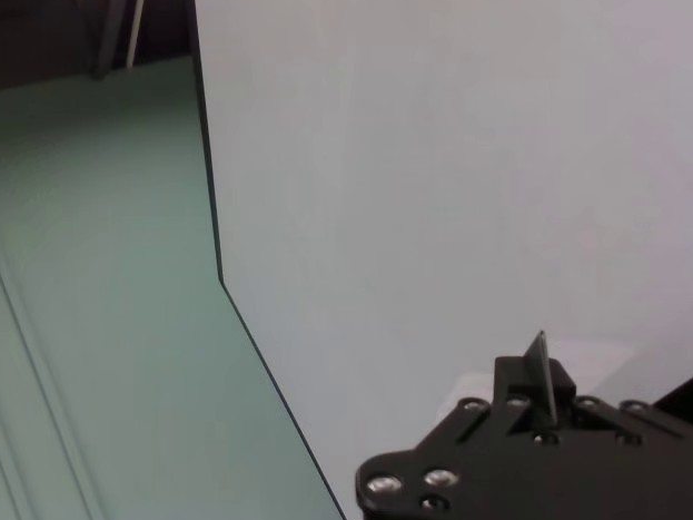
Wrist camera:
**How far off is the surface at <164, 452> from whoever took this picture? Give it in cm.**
152.0 cm

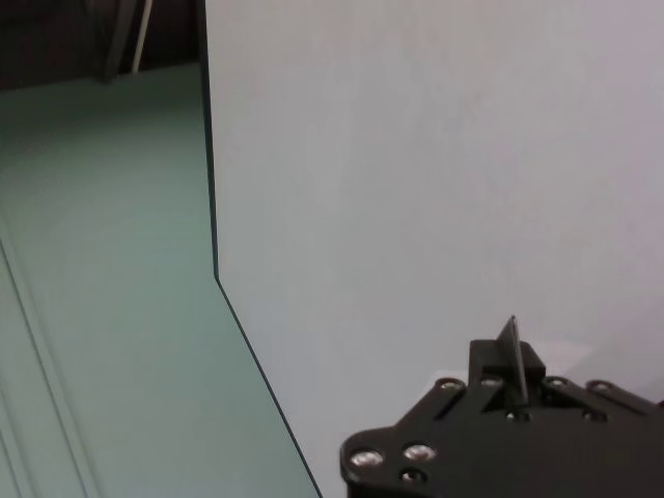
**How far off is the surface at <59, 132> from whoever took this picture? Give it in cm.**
188.5 cm

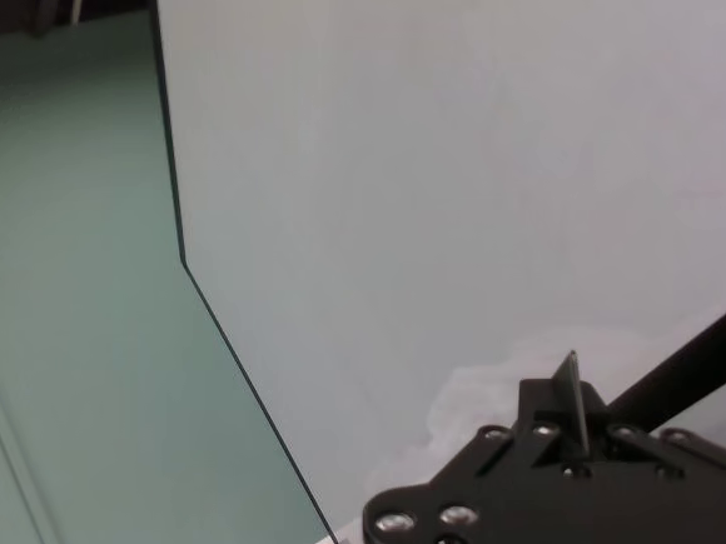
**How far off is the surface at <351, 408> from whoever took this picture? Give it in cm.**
57.7 cm

